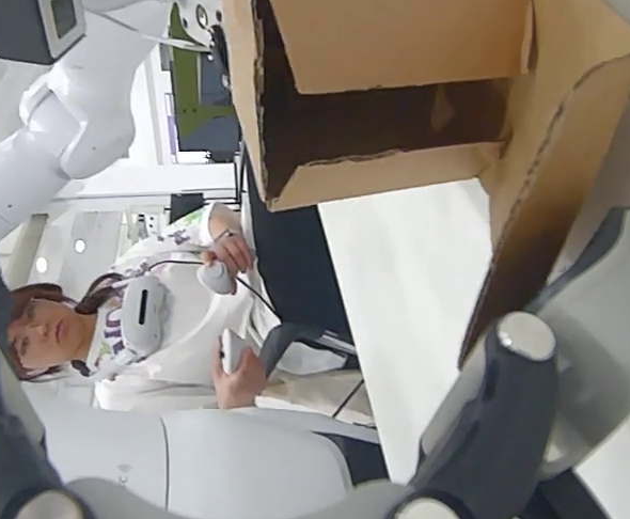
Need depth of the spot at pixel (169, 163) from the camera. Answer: 228 inches.
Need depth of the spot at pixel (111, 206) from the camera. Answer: 225 inches.
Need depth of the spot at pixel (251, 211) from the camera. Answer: 35 inches.
